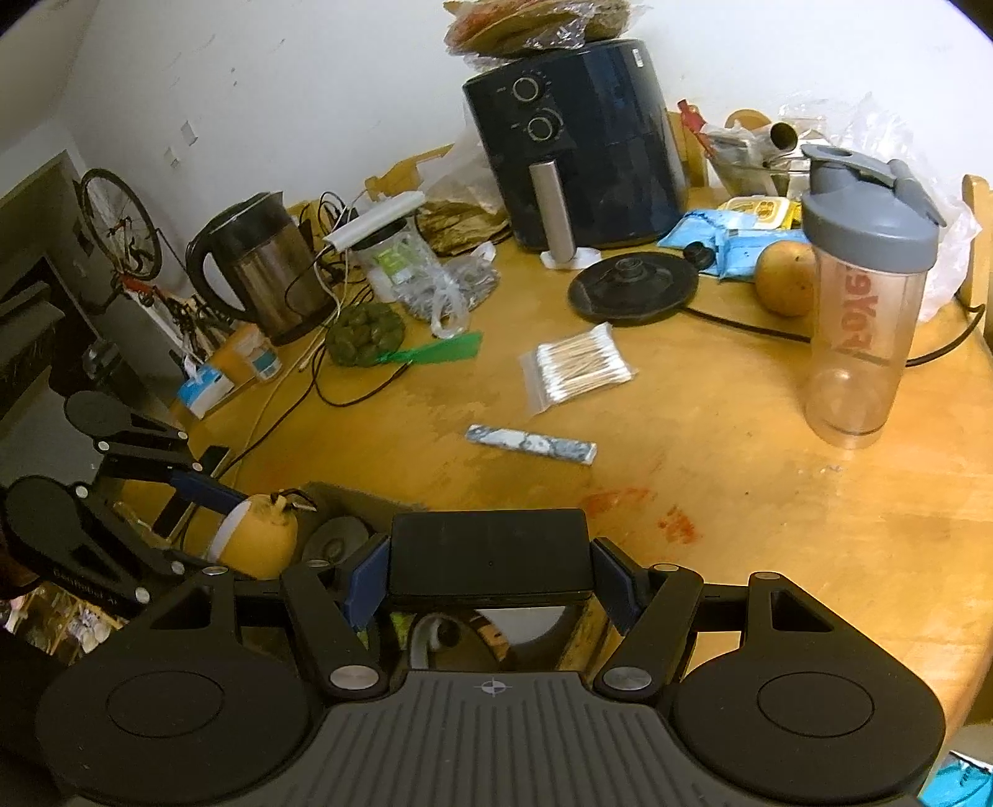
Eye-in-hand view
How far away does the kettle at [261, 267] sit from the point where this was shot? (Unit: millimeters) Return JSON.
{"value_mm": 689}

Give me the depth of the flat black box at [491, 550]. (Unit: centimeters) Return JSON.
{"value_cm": 13.0}

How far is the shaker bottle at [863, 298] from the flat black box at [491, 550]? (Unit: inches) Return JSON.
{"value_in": 9.5}

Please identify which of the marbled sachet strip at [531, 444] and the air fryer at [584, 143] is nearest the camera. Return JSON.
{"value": "marbled sachet strip"}

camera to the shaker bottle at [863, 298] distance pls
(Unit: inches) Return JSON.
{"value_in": 7.5}

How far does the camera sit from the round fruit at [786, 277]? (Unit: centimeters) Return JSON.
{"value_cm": 34.3}

